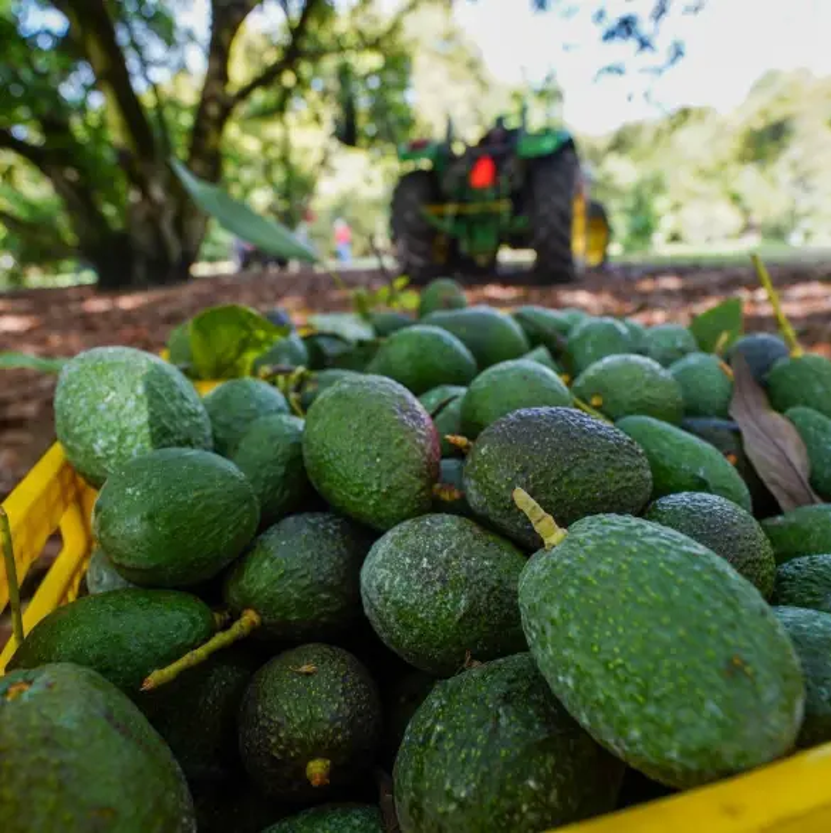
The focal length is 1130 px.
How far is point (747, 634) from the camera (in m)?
0.407
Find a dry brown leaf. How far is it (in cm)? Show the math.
Position in the image: (770, 441)
Opposite edges: (733, 357), (803, 505)
Apparent size = sqrt((803 - 733)^2 + (505 - 357)^2) = 164 px
Physical size: about 8.9 cm
Depth = focal length * physical size / apparent size = 1130 * 8.9 / 164 = 61.3 cm
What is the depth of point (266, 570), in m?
0.520
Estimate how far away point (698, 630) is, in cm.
40.7
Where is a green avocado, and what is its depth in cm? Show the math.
Position in the image: (662, 651)
Opposite edges: (540, 552), (784, 754)
Apparent size = sqrt((784 - 540)^2 + (754 - 552)^2) = 317 px
Physical size: about 11.5 cm
Depth = focal length * physical size / apparent size = 1130 * 11.5 / 317 = 41.0 cm
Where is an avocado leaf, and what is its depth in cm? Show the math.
Position in the image: (243, 219)
Opposite edges: (171, 165), (316, 262)
Apparent size = sqrt((316 - 171)^2 + (262 - 165)^2) = 174 px
Physical size: about 10.8 cm
Depth = focal length * physical size / apparent size = 1130 * 10.8 / 174 = 70.1 cm
